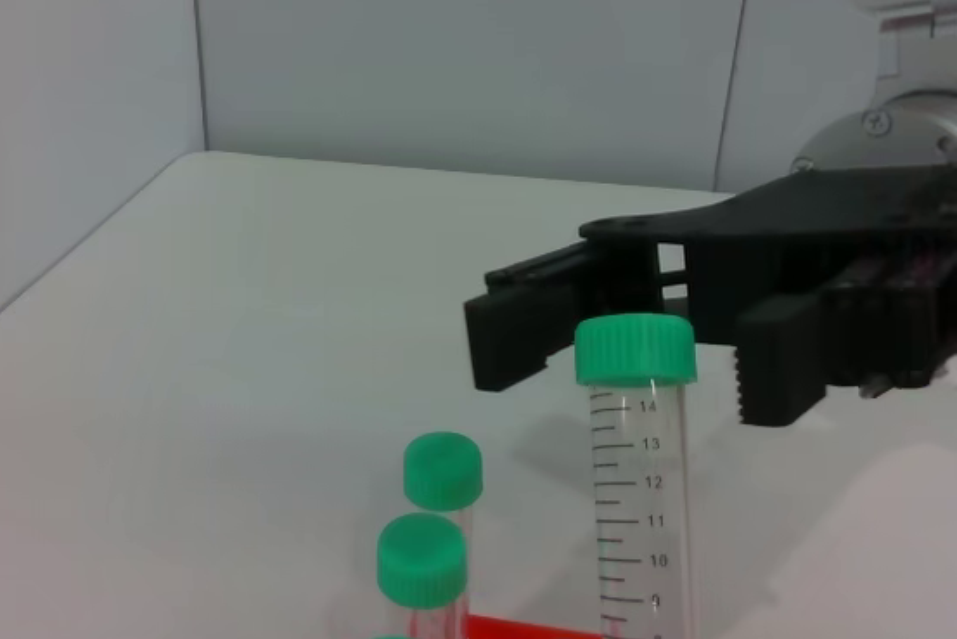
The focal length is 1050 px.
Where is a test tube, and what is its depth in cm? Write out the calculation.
Position in the image: (421, 546)
Edge pixels: (383, 592), (462, 592)
Size in the image = 462 - 383 = 79 px
Actual size ≈ 1.8 cm
Depth = focal length × actual size / size in the image = 1050 × 1.8 / 79 = 23.9 cm
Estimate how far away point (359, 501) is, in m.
0.445
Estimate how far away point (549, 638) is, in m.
0.309
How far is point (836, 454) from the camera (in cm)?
48.5
